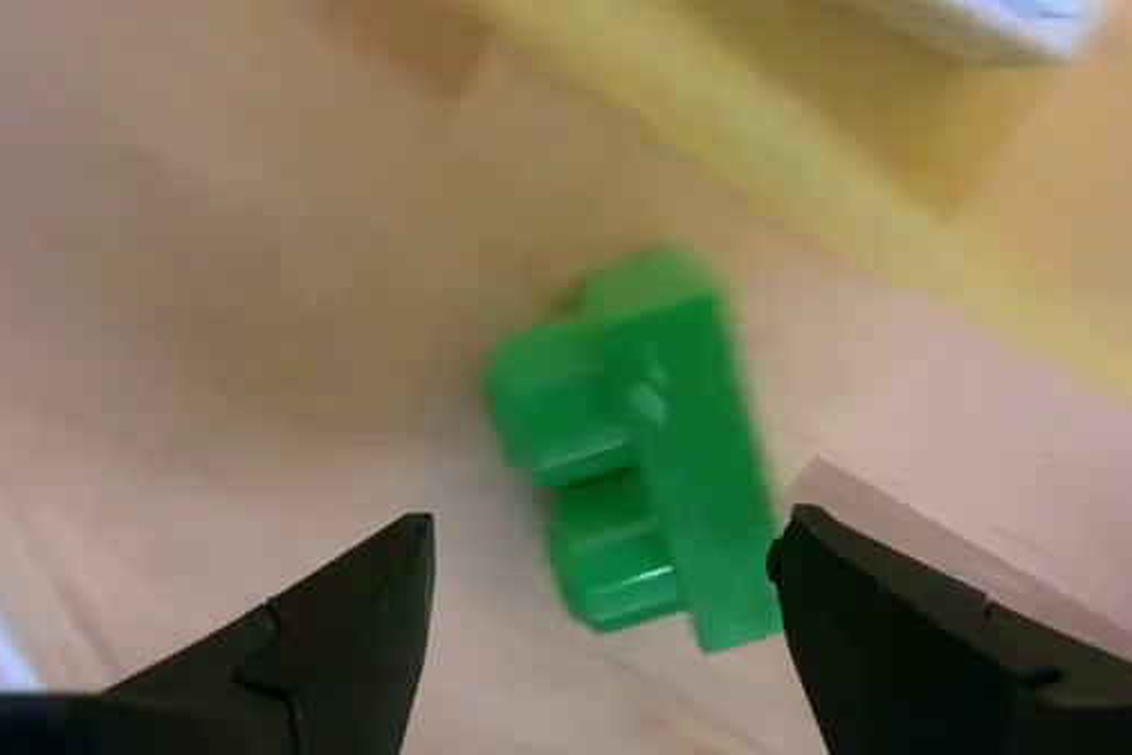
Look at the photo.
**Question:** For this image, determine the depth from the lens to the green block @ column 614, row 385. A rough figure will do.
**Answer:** Roughly 11 centimetres from the viewpoint.

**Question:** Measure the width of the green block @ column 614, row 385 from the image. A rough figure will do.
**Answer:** Approximately 3 centimetres.

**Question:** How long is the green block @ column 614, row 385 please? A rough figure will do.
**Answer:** About 6 centimetres.

